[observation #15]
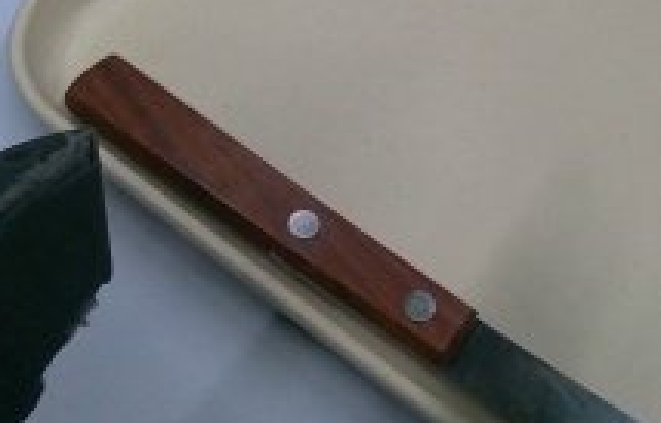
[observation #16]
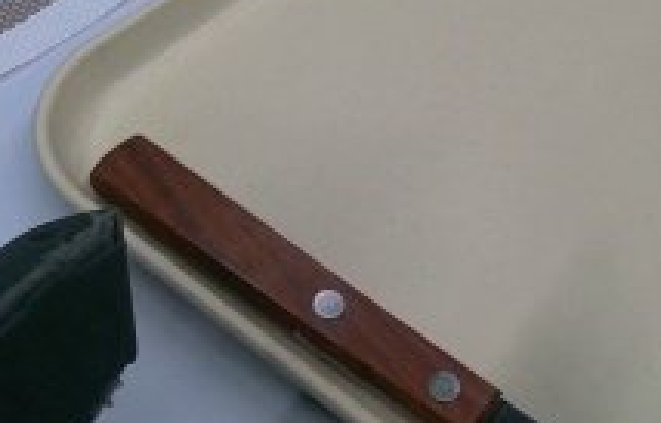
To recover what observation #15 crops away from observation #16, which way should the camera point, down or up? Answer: Up.
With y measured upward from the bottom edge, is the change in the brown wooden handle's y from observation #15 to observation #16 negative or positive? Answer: Negative.
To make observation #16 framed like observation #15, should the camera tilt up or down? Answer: Down.
